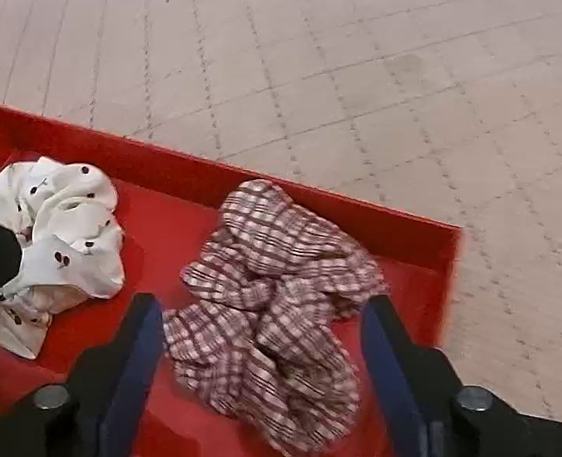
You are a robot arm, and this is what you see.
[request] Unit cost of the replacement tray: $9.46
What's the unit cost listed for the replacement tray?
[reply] $9.46
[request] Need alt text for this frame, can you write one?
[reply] A robot gripper reaches toward a plaid scrunchie in a red tray, with a white patterned one to the left.
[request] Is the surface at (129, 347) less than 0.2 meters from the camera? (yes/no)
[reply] Yes
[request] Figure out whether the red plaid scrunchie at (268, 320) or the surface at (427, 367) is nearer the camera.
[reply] surface at (427, 367)
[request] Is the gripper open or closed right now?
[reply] It's open, with a gap between the two dark fingers.
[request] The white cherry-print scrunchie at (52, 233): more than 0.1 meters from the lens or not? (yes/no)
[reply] Yes
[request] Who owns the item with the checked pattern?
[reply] I can't tell who owns it from a photo.
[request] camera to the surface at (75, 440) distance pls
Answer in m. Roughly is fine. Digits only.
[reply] 0.07
